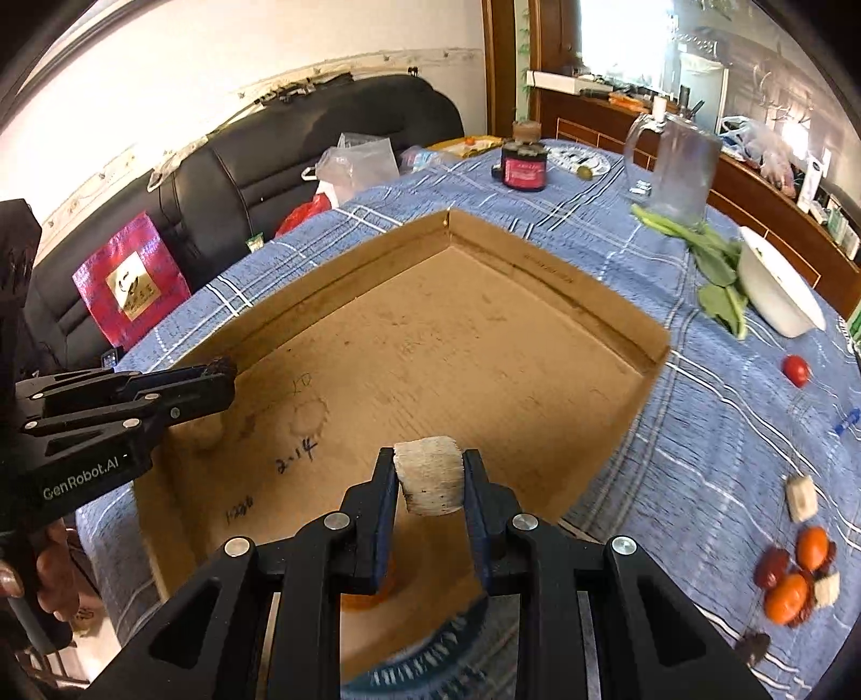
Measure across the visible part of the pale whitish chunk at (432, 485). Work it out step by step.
Physical size ≈ 2.7 cm
Edges: (424, 438), (437, 515)
Size in pixels = √((437 − 424)² + (515 − 438)²) = 78 px
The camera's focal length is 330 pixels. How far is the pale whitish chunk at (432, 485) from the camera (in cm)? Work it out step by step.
Distance = focal length × physical size ÷ size in pixels = 330 × 2.7 ÷ 78 = 11.4 cm
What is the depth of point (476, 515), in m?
0.082
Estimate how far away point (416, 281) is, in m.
0.251
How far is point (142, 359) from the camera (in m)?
0.214
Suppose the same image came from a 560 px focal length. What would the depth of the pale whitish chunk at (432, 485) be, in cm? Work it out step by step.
Distance = focal length × physical size ÷ size in pixels = 560 × 2.7 ÷ 78 = 19.4 cm
